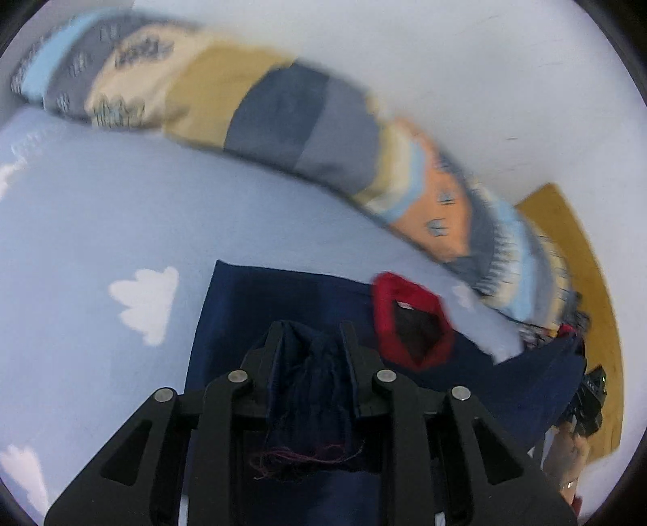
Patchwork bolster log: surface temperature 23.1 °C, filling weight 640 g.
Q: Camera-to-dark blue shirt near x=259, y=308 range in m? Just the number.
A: 0.173
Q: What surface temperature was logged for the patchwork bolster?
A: 23.1 °C
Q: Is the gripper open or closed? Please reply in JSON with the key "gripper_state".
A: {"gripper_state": "open"}
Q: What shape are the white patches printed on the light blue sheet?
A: Cloud shapes
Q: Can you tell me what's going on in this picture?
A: A black gripper is over a dark blue garment with a red collar, lying on a light blue sheet beside a long patchwork bolster.
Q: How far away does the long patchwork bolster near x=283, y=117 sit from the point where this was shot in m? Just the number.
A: 0.274
